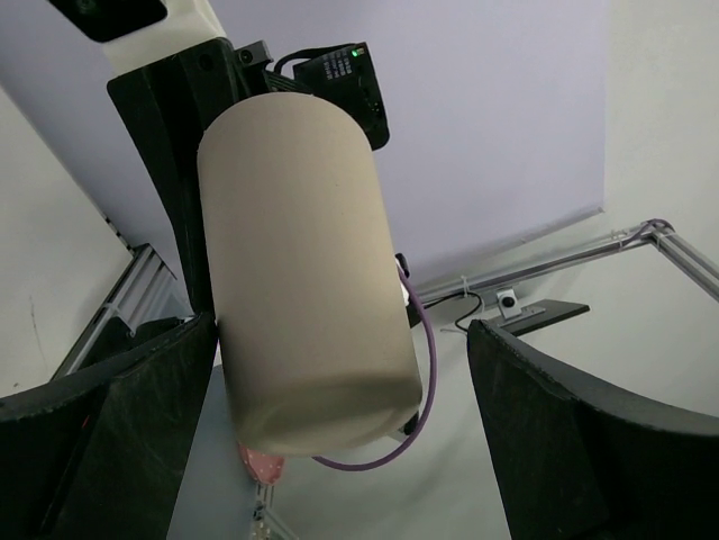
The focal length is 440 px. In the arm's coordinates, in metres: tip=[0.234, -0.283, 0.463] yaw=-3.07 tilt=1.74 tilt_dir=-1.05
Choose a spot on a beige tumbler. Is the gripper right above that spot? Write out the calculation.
Beige tumbler: pixel (320, 365)
Where the gripper would land: (340, 325)
Gap right in the picture ~ -0.007 m
Gap up in the picture ~ -0.032 m
Picture right, in the arm's axes = (cos(yaw), sin(yaw)) = (cos(-3.07), sin(-3.07)) = (-0.997, -0.072)
Picture up, in the arm's axes = (-sin(yaw), cos(yaw)) = (0.072, -0.997)
Move = gap right * picture right + gap up * picture up = -0.007 * (-0.997, -0.072) + (-0.032) * (0.072, -0.997) = (0.005, 0.032) m
Goal = tip + move = (0.234, -0.283) + (0.005, 0.032) = (0.239, -0.251) m
Distance to move = sqrt(0.005**2 + 0.032**2) = 0.032 m
Lined up (within 0.02 m)? 0.032 >= 0.02, so no
